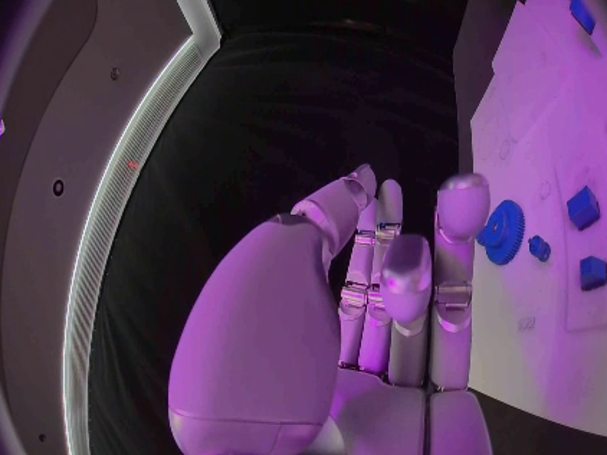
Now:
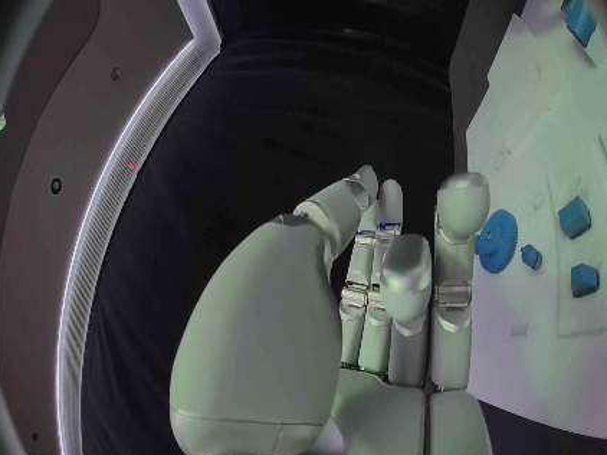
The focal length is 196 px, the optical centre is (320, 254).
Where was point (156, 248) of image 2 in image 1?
[159, 245]
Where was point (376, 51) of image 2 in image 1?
[377, 41]
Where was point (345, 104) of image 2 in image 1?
[347, 95]
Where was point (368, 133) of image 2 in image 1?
[371, 124]
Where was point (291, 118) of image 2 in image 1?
[292, 111]
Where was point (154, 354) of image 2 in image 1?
[159, 351]
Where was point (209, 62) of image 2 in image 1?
[209, 58]
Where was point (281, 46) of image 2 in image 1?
[281, 39]
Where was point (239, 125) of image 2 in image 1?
[240, 120]
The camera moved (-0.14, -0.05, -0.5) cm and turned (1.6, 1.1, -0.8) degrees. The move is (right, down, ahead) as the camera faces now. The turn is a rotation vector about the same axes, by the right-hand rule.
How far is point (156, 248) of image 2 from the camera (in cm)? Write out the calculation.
Same point in image 1: (159, 245)
Lens distortion: too large to triangulate
Depth by eye ≈ 76.3 cm
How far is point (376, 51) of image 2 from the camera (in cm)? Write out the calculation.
Same point in image 1: (377, 41)
Lens distortion: too large to triangulate
Depth by eye ≈ 88.8 cm
